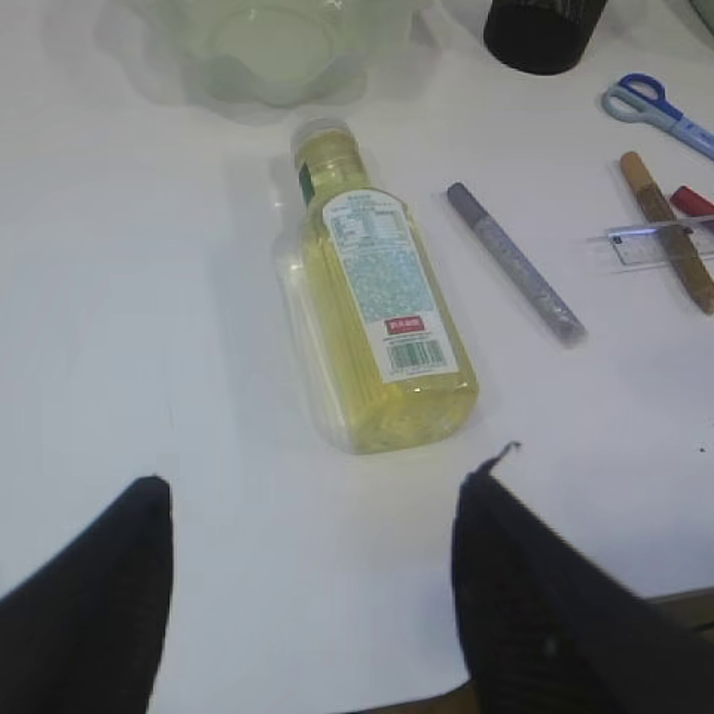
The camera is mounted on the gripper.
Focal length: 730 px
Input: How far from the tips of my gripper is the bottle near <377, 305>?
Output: Estimated at 0.240 meters.
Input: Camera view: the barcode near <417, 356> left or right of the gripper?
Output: Looks like right.
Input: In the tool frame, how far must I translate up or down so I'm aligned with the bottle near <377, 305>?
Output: In the gripper's own frame, the vertical correction needed to align with the bottle near <377, 305> is 0.042 meters down.
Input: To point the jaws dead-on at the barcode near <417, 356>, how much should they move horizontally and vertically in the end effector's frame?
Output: You'd move 0.050 meters to the right and 0.059 meters down.
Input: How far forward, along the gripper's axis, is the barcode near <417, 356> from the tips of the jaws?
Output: 0.211 meters.
